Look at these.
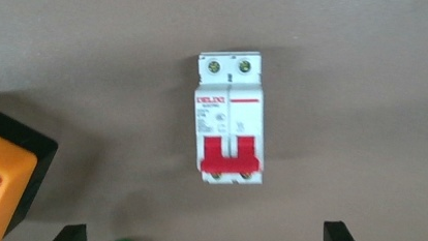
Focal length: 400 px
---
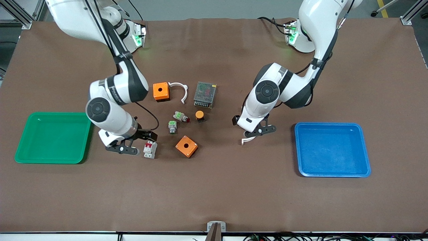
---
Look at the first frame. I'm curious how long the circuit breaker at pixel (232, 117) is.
Approximately 3.1 inches.
